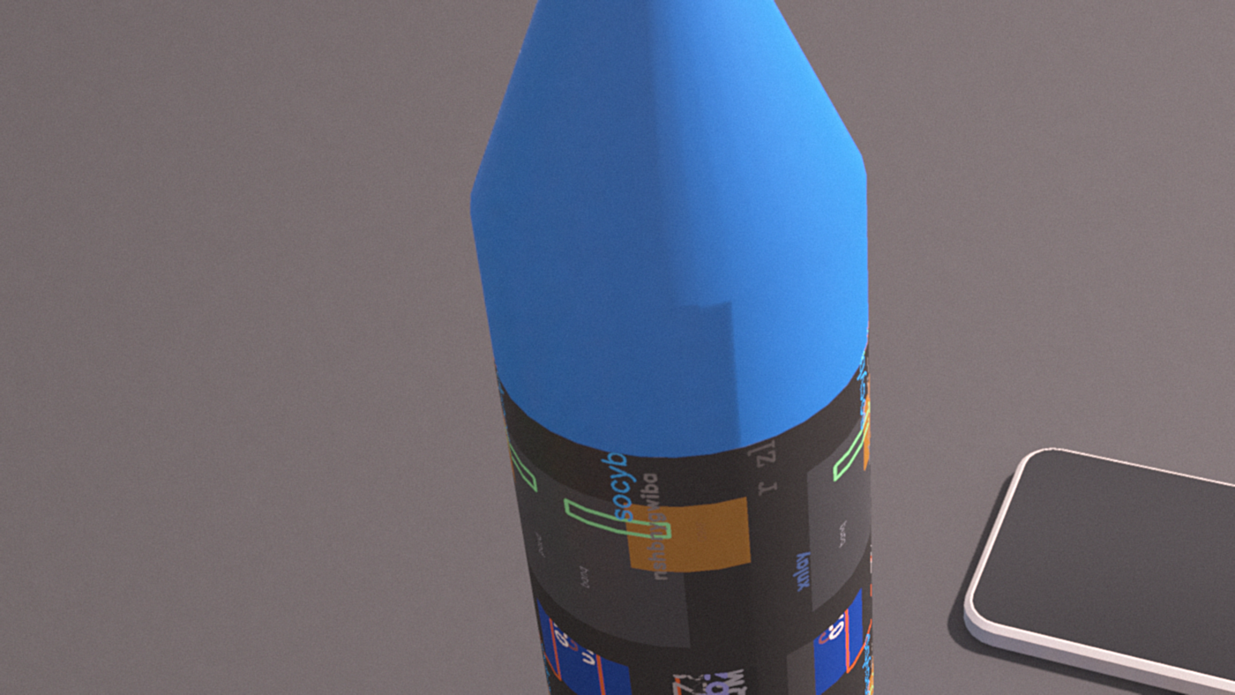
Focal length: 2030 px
| camera-to-spot at pixel (675,575) distance | 40cm. |
| closer: the spot at pixel (617,595) or the spot at pixel (355,598) | The spot at pixel (617,595). |
| sensor-to-spot at pixel (555,227) distance | 36cm. |
| the spot at pixel (646,311) depth estimate | 36cm. |
| lens-to-spot at pixel (744,568) distance | 40cm. |
| Distance (the spot at pixel (646,311), the spot at pixel (355,598)) | 24cm. |
